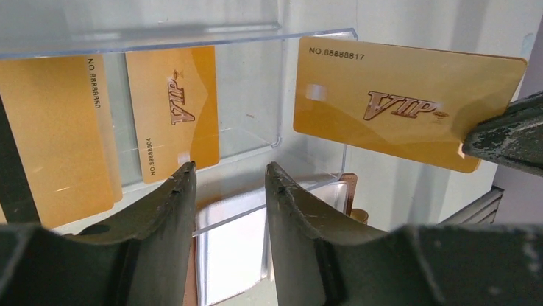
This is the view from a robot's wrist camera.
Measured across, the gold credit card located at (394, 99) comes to 4.9 centimetres.
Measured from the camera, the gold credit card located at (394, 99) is 14.1 centimetres away.
